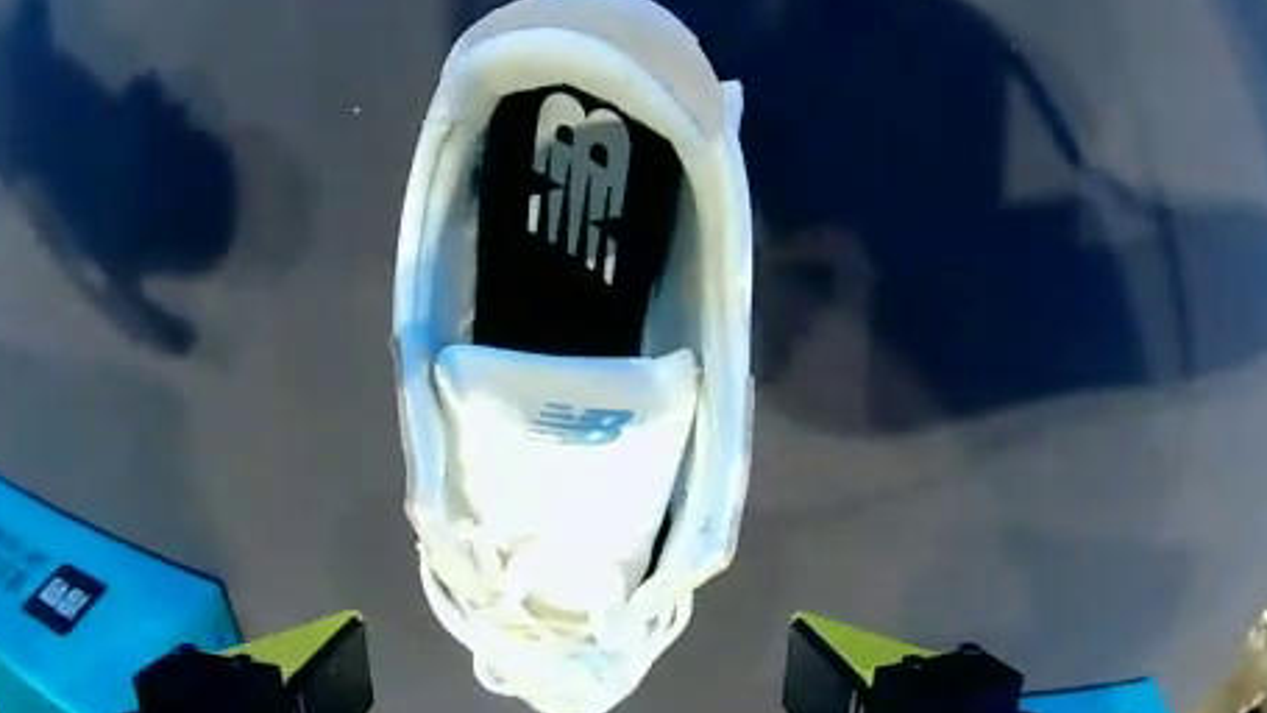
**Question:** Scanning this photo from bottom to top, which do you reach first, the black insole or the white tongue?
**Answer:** The white tongue.

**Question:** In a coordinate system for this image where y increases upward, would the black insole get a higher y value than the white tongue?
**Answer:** Yes.

